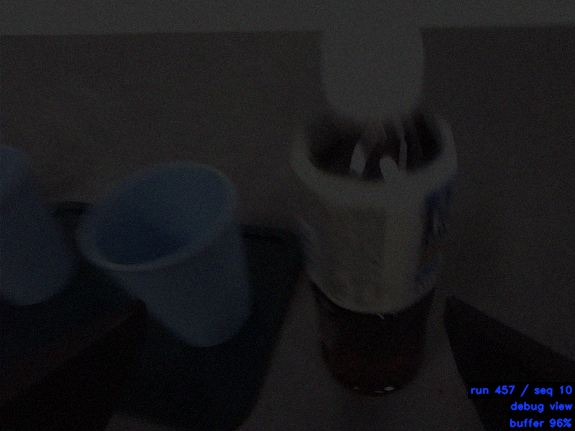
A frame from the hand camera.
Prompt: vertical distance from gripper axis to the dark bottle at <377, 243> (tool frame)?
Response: Up: 5 mm

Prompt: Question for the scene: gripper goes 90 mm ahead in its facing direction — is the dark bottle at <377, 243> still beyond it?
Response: No

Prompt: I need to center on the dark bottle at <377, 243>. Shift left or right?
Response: Right

